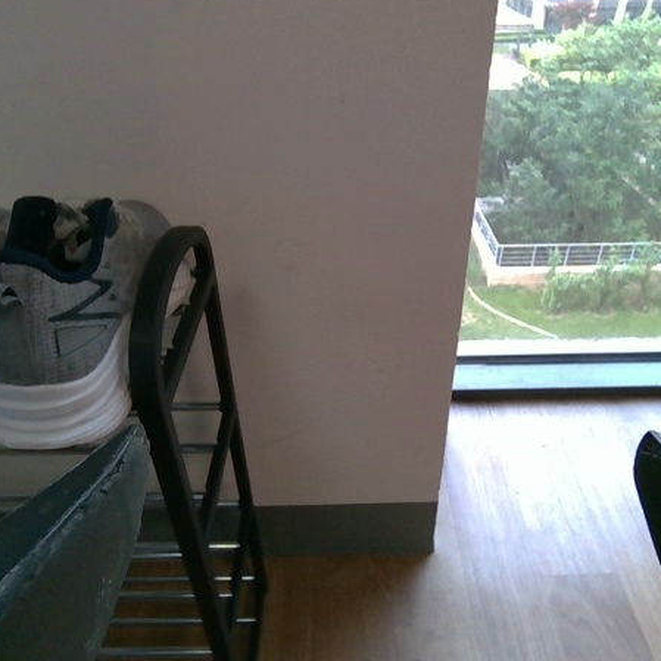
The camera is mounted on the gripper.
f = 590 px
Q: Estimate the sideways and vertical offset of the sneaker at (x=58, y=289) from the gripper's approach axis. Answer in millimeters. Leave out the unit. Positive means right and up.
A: -156, -69
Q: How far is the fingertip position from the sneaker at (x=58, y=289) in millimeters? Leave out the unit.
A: 256
